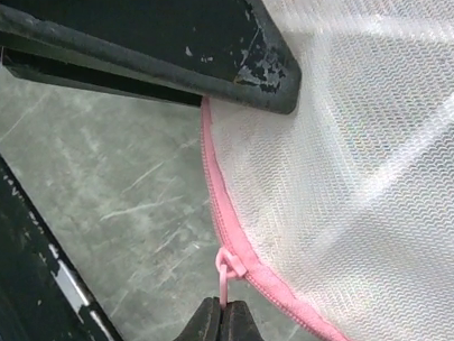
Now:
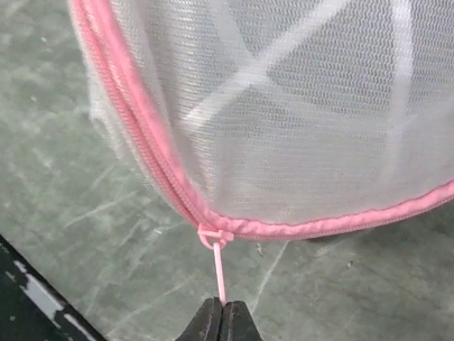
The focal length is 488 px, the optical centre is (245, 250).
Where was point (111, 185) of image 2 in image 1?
[155, 185]
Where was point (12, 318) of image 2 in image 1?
[39, 302]
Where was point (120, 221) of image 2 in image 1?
[159, 226]
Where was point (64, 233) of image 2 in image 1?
[101, 226]
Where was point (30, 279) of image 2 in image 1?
[61, 267]
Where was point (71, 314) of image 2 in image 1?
[96, 312]
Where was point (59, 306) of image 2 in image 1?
[86, 301]
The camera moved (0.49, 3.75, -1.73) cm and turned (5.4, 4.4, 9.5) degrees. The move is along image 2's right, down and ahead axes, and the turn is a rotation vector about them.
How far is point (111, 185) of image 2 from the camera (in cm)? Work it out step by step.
In image 1: (155, 185)
Lens distortion: small
Corrected for the turn = (155, 185) rotated by (-5.4, -4.4, -9.5) degrees = (111, 249)
Disparity in y = 249 - 185 = 64 px
Pixels from centre = 249 - 250 = -1 px
Depth = (focal length * move down - pixels from centre * move ahead) / disparity = (488 * 3.75 - (-1) * (-1.73)) / 64 = (1830 - 1.73) / 64 = 1828.27 / 64 = 28.6 cm
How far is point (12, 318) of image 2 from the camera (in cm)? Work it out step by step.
In image 1: (39, 302)
Lens distortion: small
Corrected for the turn = (39, 302) rotated by (-5.4, -4.4, -9.5) degrees = (5, 390)
Disparity in y = 390 - 318 = 72 px
Pixels from centre = 390 - 250 = 140 px
Depth = (focal length * move down - pixels from centre * move ahead) / disparity = (488 * 3.75 - 140 * (-1.73)) / 72 = (1830 - (-242.2)) / 72 = 2072.2 / 72 = 28.8 cm
